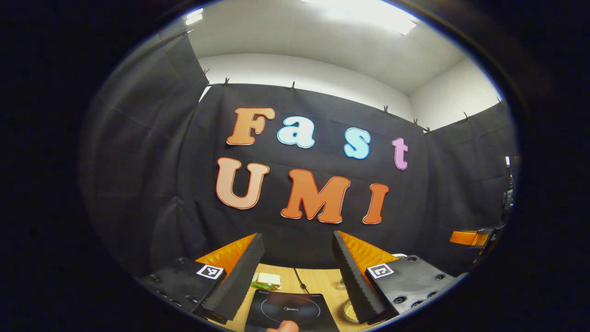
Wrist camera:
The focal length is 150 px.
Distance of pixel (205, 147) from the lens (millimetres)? Approx. 795 millimeters.
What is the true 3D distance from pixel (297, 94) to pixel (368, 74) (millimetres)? Approx. 2487 millimeters.
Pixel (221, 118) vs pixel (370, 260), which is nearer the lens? Pixel (370, 260).
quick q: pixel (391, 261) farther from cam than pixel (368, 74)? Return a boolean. False
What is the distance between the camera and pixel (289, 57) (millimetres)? Approx. 2101 millimeters.
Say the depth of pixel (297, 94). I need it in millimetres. Approx. 1010 millimeters.
